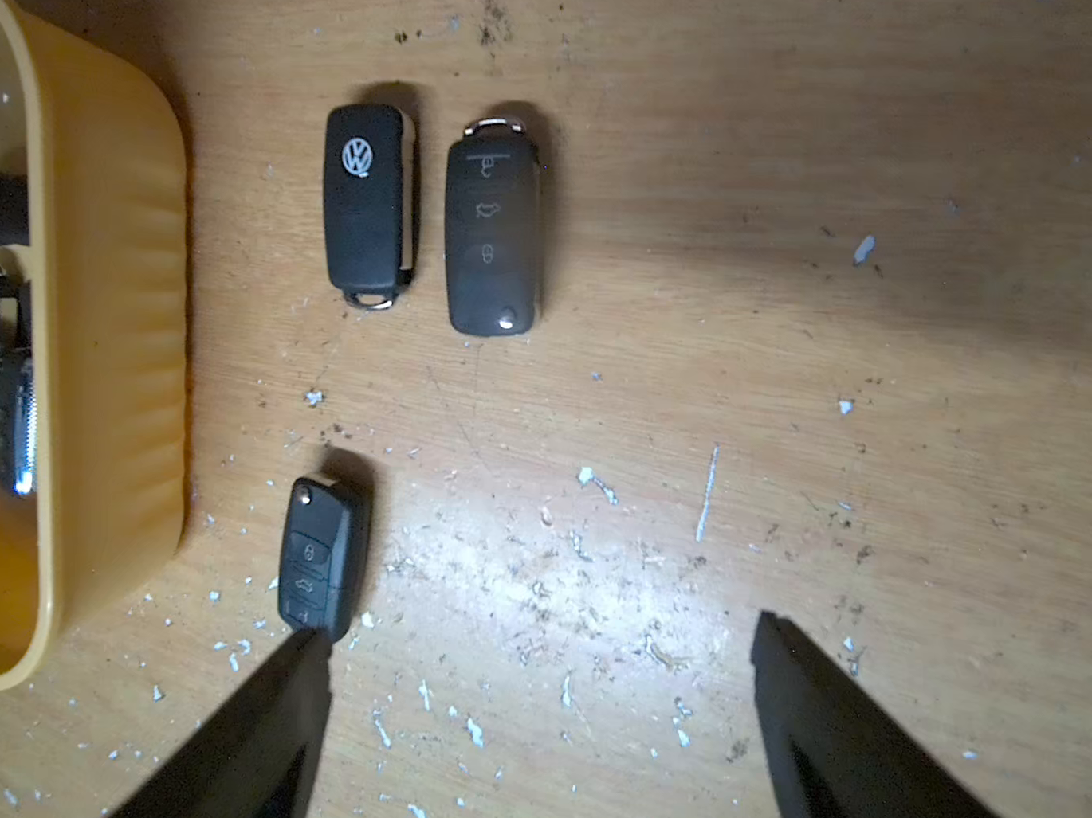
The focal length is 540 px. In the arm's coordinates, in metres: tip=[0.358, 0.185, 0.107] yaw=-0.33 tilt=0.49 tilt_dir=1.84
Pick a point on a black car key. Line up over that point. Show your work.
Black car key: at (490, 164)
Where the gripper would land: (612, 482)
Error right in the image ≈ -0.039 m
Error up in the image ≈ 0.101 m
Image right, in the arm's axes = (cos(yaw), sin(yaw)) = (cos(-0.33), sin(-0.33)) = (0.946, -0.324)
Image up, in the arm's axes = (-sin(yaw), cos(yaw)) = (0.324, 0.946)
Move = error right × image right + error up × image up = -0.039 × (0.946, -0.324) + 0.101 × (0.324, 0.946) = (-0.004, 0.108) m
Target = tip + move = (0.358, 0.185) + (-0.004, 0.108) = (0.354, 0.293) m
Distance to move = √((-0.004)² + 0.108²) = 0.108 m
Already lined up (within 0.02 m)? 0.108 ≥ 0.02, so no
